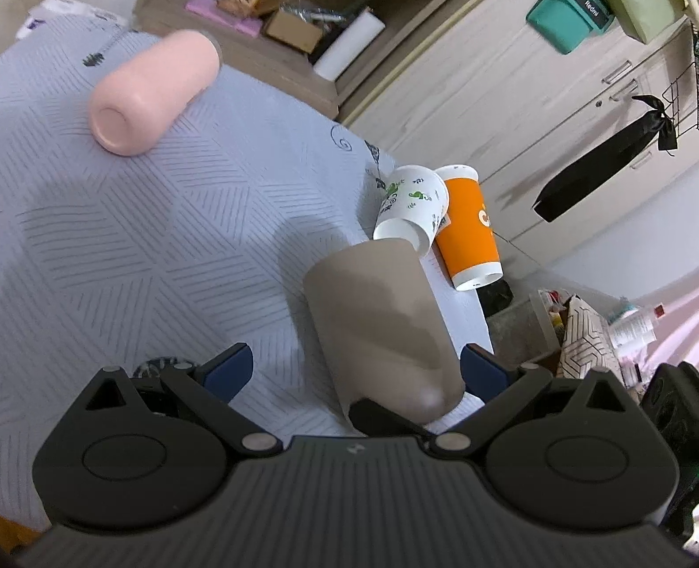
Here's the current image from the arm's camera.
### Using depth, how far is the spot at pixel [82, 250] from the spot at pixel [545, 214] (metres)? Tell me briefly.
The spot at pixel [82, 250] and the spot at pixel [545, 214] are 0.893 m apart.

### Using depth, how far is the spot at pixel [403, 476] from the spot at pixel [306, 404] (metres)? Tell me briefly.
The spot at pixel [403, 476] and the spot at pixel [306, 404] are 0.139 m apart.

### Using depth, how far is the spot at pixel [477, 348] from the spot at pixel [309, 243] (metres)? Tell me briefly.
The spot at pixel [477, 348] and the spot at pixel [309, 243] are 0.150 m apart.

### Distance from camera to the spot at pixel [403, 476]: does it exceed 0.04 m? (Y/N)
Y

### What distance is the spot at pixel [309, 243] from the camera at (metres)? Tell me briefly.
Along the camera's viewing axis, the spot at pixel [309, 243] is 0.243 m out.

